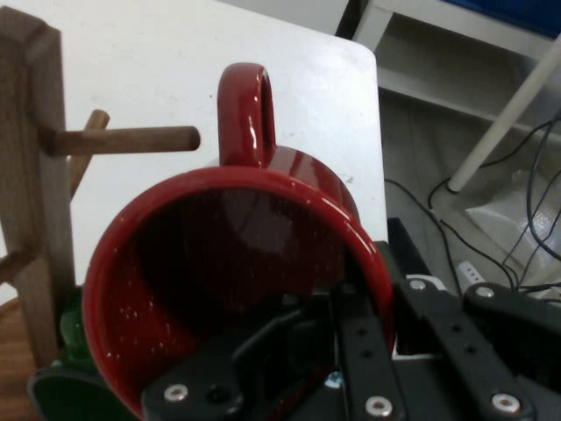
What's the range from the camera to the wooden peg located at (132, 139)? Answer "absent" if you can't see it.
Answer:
19.4 cm, roughly.
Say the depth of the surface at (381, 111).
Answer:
Roughly 157.8 cm from the viewpoint.
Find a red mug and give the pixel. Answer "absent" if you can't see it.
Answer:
(237, 264)
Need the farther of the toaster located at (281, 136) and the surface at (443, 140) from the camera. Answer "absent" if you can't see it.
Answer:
absent
